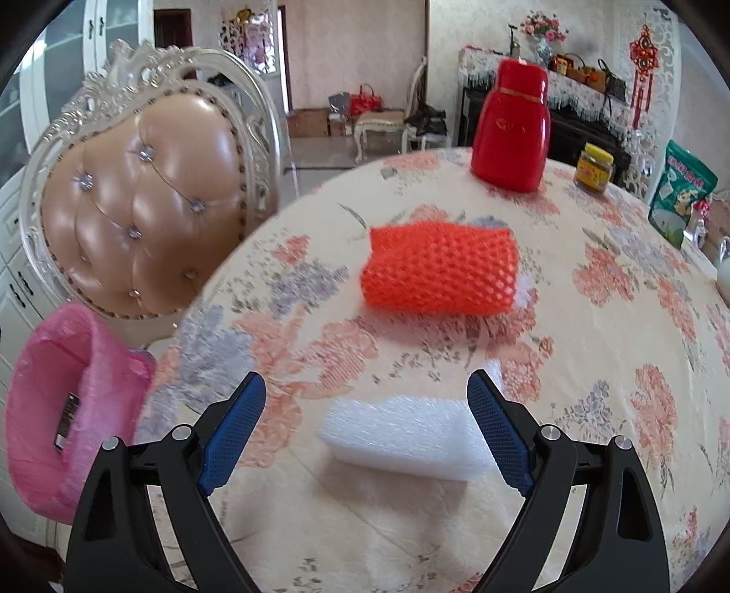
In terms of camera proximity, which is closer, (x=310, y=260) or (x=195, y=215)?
(x=310, y=260)

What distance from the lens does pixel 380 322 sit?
0.738 ft

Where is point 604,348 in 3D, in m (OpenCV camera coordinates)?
(0.229, 0.046, 0.197)

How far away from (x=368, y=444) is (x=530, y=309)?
0.200 m

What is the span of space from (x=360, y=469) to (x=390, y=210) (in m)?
0.297

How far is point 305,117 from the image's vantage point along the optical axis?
121.64 inches

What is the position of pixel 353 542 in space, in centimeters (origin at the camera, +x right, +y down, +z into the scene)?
(-0.8, 13.6, 11.5)

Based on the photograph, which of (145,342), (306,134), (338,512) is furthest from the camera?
(306,134)

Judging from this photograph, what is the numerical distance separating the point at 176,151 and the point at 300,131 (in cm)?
364.2

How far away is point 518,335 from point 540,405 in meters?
0.065

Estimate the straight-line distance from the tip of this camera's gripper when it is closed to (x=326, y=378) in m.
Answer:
0.070

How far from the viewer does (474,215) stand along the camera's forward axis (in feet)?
1.129

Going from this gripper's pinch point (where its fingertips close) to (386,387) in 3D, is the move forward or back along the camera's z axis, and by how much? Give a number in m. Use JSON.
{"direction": "forward", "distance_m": 0.057}

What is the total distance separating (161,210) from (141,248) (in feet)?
0.247

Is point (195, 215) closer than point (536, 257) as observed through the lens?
No

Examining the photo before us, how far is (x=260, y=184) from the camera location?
39.2cm

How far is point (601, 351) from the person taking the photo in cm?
19.5

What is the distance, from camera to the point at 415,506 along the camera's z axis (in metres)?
0.130

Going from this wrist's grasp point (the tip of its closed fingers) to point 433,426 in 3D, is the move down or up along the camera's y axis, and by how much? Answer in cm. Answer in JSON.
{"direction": "down", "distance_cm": 2.1}

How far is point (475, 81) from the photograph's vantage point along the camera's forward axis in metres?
1.474

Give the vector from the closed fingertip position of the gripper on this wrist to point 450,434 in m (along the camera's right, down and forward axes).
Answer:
(0.038, 0.025, -0.014)

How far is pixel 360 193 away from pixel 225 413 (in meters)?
0.357

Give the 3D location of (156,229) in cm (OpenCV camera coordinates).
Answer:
(-32.7, -11.2, 33.7)

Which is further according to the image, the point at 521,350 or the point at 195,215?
the point at 195,215

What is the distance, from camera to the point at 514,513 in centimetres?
11.9

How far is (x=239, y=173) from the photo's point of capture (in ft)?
1.217

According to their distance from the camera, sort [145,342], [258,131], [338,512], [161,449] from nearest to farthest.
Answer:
[161,449] → [338,512] → [258,131] → [145,342]
